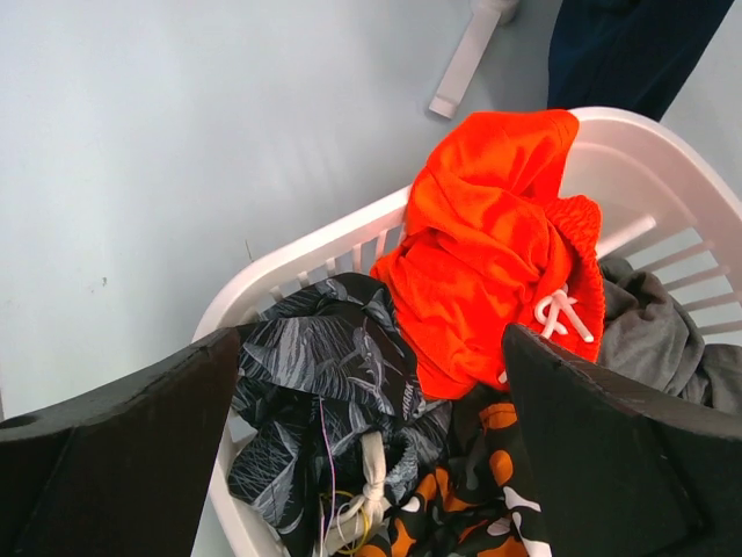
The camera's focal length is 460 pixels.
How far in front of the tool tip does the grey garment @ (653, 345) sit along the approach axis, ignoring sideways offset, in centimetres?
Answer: The grey garment @ (653, 345): 9.5 centimetres.
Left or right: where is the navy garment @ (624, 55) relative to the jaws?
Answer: My answer: right.
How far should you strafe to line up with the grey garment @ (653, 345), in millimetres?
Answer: Approximately 216 millimetres to the right.
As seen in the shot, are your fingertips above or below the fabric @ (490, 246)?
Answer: In the shot, the fingertips are below the fabric @ (490, 246).
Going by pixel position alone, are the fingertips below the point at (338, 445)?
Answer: No.
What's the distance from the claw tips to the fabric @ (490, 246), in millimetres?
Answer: I estimate 181 millimetres.
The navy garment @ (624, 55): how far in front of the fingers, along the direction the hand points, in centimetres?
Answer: Roughly 23.7 centimetres.
